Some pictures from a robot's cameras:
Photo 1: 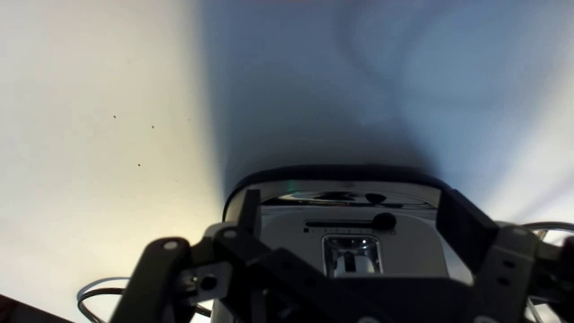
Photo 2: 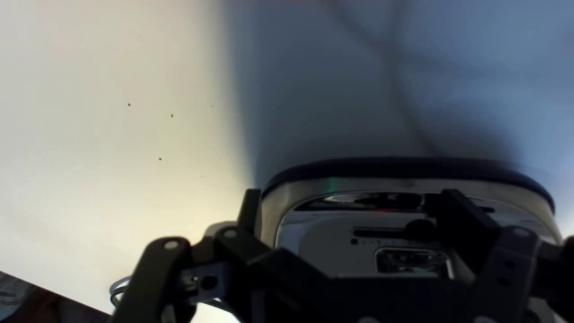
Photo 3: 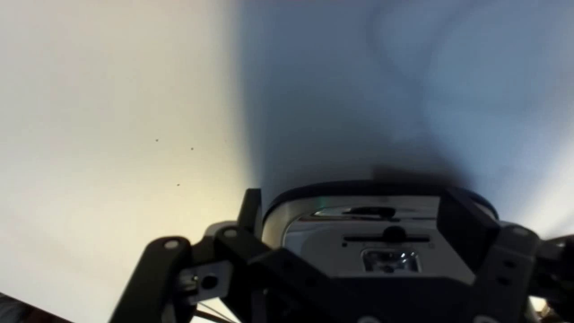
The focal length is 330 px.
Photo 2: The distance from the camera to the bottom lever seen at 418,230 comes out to 16.2 cm.
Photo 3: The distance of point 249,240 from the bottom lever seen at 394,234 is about 12.3 cm.
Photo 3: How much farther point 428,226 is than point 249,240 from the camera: 9.6 cm.
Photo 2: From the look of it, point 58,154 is 23.0 cm from the camera.
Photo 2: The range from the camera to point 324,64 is 16.1 cm.
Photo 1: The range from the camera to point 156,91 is 20.8 cm.
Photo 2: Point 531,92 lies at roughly 15.8 cm from the camera.
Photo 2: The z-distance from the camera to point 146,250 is 10.6 cm.
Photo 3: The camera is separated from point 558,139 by 21.0 cm.
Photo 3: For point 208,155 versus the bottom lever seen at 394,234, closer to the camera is the bottom lever seen at 394,234.
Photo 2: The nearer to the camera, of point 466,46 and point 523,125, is point 466,46.
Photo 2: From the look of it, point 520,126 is 17.2 cm from the camera.
